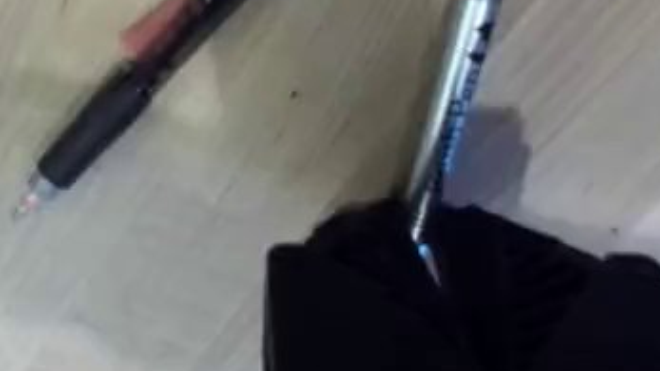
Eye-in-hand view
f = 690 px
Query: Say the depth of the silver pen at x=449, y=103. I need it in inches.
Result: 7.6 inches, roughly.
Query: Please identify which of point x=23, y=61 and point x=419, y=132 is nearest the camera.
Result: It's point x=23, y=61.
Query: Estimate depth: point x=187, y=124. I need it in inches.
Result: The depth is 7.2 inches.
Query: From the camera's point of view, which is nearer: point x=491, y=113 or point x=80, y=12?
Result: Going with point x=80, y=12.
